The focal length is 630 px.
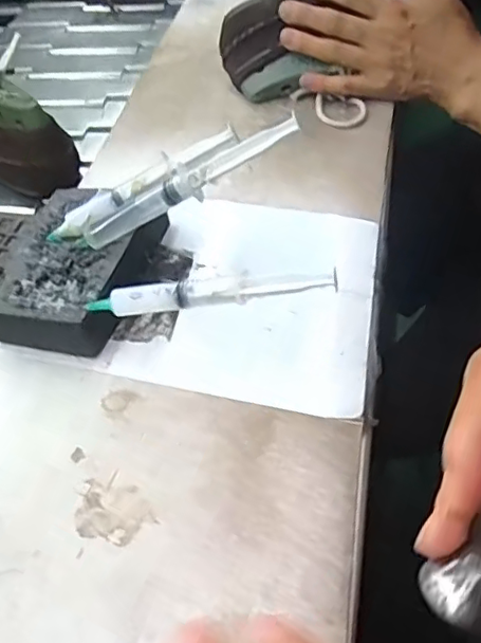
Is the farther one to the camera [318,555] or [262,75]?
[262,75]

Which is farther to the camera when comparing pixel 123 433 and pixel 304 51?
pixel 304 51

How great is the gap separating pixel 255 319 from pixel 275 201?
12.3cm

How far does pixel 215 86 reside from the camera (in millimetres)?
614

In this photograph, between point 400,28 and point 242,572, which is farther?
point 400,28

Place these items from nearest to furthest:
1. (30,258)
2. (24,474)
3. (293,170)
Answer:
(24,474) < (30,258) < (293,170)

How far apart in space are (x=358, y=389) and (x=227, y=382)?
78 millimetres

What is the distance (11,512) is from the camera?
33.8 centimetres

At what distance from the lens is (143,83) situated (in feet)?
2.110

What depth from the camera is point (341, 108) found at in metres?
0.567

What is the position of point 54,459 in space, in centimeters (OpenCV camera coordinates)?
(-10.4, 7.7, 35.5)

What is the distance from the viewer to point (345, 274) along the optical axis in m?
0.429

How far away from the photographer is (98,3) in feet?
3.003

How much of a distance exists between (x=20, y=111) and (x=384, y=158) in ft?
1.063

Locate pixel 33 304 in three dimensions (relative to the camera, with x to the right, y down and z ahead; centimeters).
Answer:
(-13.0, -1.1, 39.6)

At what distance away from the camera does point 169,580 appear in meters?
0.306

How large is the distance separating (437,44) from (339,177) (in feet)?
0.517

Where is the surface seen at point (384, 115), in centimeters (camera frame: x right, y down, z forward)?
(12.8, -18.3, 56.0)

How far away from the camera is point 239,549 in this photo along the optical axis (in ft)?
1.026

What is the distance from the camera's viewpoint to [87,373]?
393 mm

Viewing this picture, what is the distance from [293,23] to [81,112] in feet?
0.880

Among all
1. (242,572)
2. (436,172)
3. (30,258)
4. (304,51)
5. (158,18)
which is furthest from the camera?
(158,18)

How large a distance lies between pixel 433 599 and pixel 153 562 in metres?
0.152
